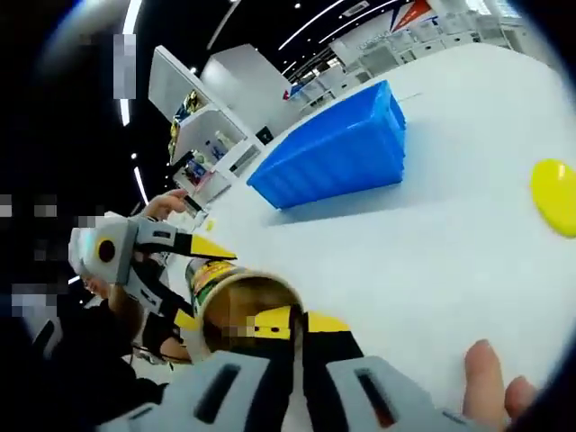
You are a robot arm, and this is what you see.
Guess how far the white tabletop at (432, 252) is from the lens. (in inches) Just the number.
4.1
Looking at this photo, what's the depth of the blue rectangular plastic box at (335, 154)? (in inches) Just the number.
7.0
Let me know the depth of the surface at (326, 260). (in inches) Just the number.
6.9
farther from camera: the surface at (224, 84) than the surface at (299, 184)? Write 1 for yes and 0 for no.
1
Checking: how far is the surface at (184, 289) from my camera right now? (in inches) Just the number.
17.0
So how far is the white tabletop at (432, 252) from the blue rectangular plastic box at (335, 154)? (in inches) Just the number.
5.0
